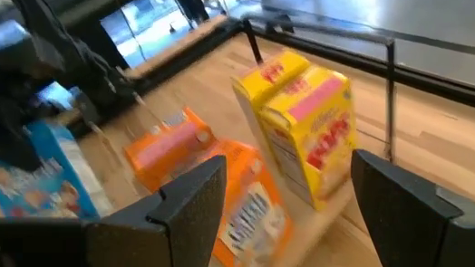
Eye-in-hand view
Determine if the yellow cereal box at (x=307, y=119) sits right or left of the blue cereal box at (x=58, y=191) in the picture.
=> Right.
For reaching the blue cereal box at (x=58, y=191), does the yellow cereal box at (x=307, y=119) go up or down in the picture?
=> Down.
If the gripper were moved 9 cm forward, would its fingertips stop short of the yellow cereal box at (x=307, y=119)? (yes/no)
=> Yes.
